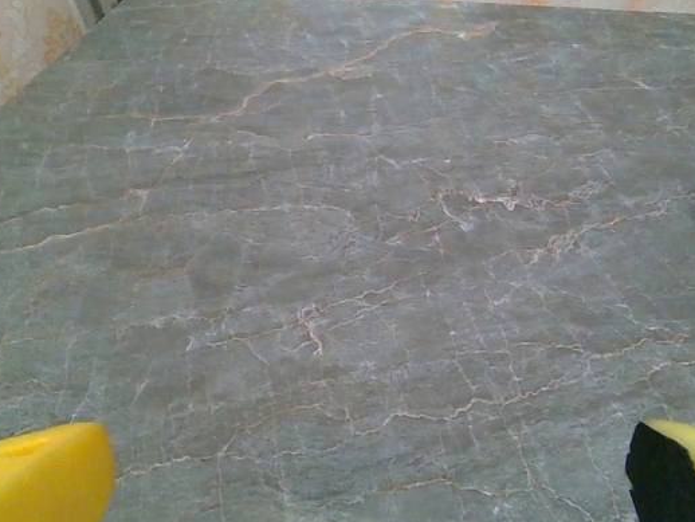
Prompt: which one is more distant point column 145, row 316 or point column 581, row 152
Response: point column 581, row 152

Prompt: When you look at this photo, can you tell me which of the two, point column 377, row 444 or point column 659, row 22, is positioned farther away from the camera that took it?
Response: point column 659, row 22

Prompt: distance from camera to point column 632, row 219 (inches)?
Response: 9

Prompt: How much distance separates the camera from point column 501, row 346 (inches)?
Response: 8

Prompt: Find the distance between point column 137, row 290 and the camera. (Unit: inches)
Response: 9

